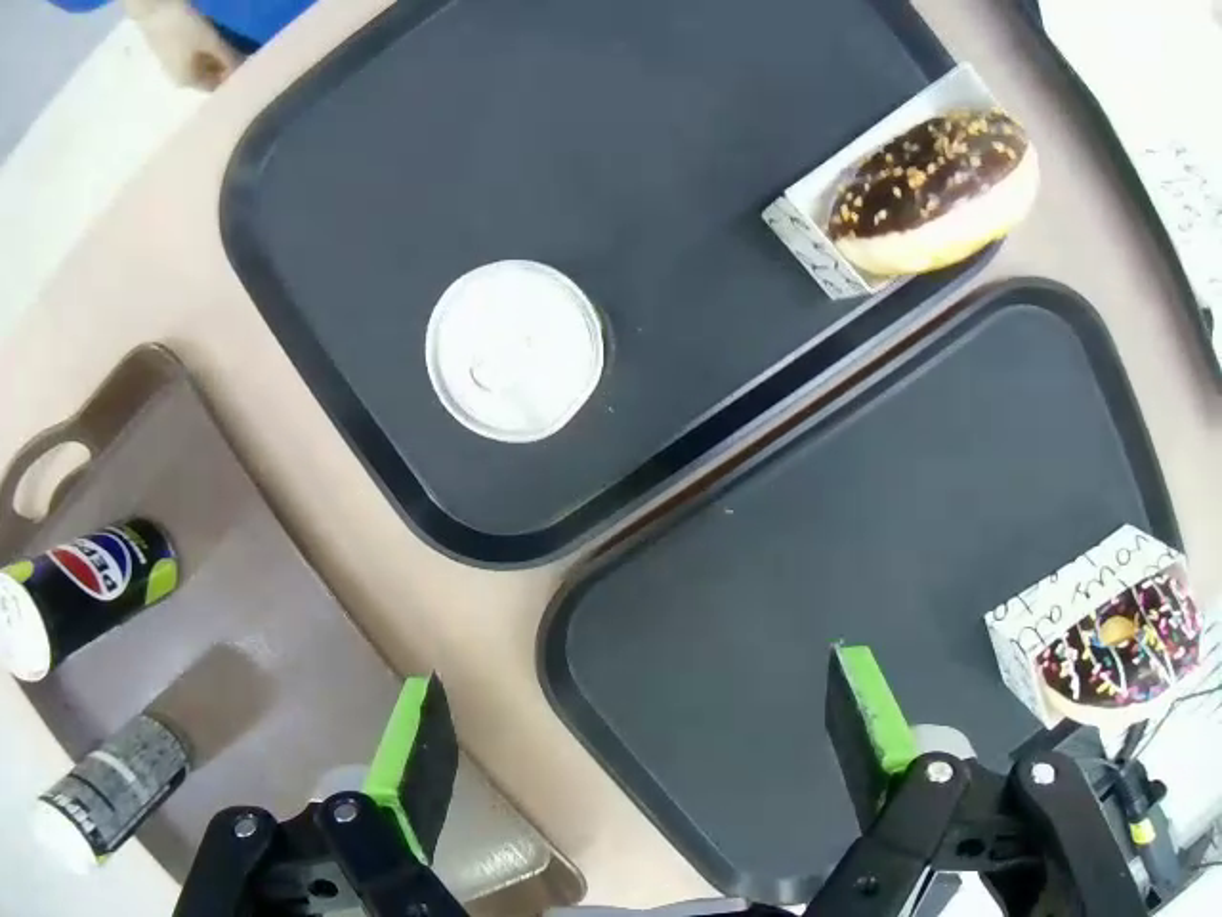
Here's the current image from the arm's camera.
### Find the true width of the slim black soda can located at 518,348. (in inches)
It measures about 2.0 inches.

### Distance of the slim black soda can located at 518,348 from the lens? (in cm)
19.4 centimeters.

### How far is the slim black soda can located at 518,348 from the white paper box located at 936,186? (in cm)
Looks like 15.2 centimeters.

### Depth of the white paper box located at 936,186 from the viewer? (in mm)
206 millimeters, roughly.

